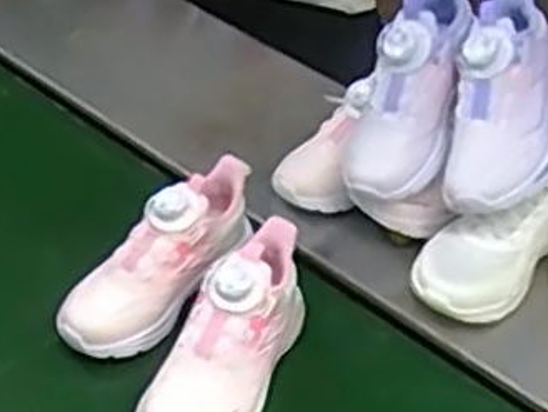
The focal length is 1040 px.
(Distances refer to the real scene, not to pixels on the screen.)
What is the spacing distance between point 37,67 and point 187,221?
48.7 cm

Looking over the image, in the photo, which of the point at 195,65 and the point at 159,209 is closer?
the point at 159,209

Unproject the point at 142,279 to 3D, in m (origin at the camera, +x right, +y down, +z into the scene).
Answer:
(-0.113, 0.063, 0.888)

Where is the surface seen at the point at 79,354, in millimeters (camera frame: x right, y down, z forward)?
(-166, 126, 873)

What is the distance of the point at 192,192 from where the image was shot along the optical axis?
0.905 meters

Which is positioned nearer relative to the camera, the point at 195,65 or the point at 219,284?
the point at 219,284

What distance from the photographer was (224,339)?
0.829 m

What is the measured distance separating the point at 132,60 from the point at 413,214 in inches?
22.97

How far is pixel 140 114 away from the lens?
4.878 feet

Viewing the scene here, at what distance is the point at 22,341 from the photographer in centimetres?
87.3

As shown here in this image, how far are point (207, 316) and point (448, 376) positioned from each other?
0.223 meters

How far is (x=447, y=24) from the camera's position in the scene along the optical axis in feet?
3.166

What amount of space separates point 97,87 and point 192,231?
0.541m

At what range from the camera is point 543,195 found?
0.920 metres

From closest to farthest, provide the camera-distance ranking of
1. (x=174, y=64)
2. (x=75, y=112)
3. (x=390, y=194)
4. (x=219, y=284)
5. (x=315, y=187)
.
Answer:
1. (x=219, y=284)
2. (x=390, y=194)
3. (x=315, y=187)
4. (x=75, y=112)
5. (x=174, y=64)

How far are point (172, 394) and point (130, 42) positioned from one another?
688 mm

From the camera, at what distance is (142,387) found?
0.853m

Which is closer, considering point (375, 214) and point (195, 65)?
point (375, 214)

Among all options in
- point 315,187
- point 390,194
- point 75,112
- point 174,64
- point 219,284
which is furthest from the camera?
point 174,64

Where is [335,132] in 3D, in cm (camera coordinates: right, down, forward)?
(6.0, -7.2, 103.9)

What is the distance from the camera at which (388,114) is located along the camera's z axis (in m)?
0.931

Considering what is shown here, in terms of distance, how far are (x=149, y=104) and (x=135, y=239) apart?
609 mm

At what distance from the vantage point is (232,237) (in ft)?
3.105
